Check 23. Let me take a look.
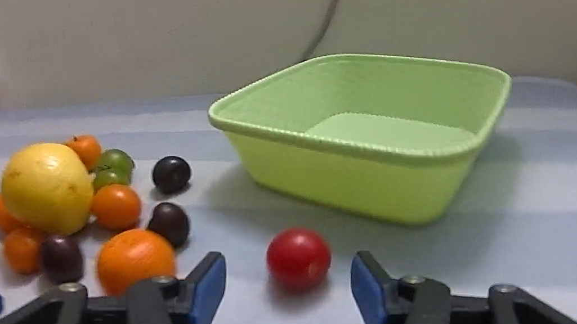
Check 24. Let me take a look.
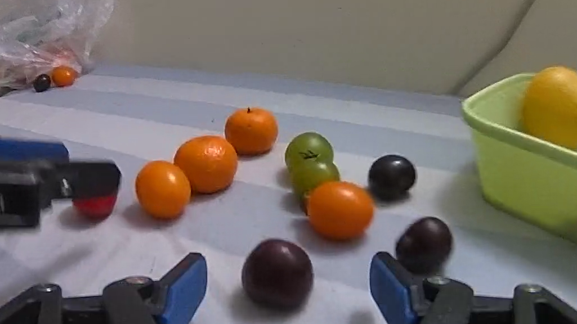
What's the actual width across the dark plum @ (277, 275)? Something like 0.030 m.
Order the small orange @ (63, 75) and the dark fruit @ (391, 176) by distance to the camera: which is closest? Should be the dark fruit.
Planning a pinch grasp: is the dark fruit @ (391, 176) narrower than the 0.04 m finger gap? Yes.
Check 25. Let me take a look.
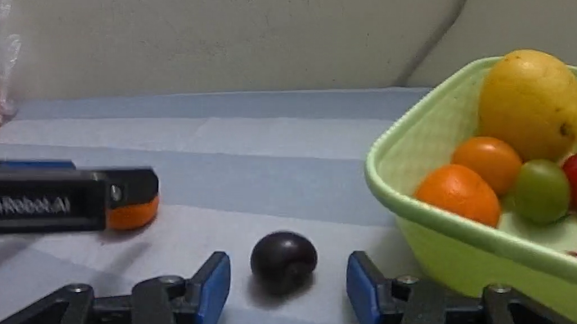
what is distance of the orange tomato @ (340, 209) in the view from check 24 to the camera About 0.198 m from the camera.
